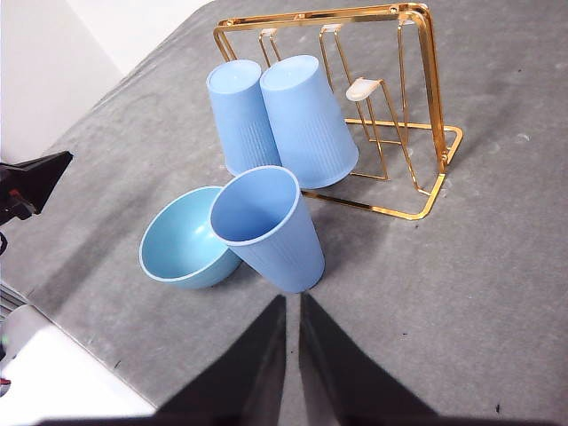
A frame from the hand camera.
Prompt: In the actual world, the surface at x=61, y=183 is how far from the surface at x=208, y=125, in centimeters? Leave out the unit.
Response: 29.5

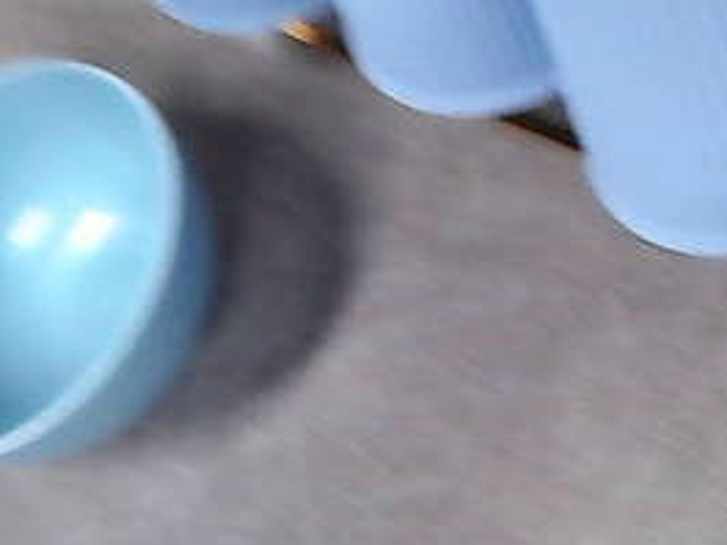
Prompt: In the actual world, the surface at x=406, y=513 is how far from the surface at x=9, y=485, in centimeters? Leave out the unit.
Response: 13.5

